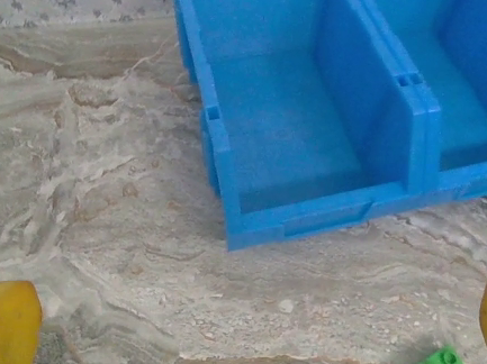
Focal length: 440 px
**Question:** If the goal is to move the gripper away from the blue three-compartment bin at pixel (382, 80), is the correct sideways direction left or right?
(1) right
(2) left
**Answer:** (2)

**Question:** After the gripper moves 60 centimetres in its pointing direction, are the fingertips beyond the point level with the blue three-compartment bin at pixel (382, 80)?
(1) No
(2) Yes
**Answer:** (2)

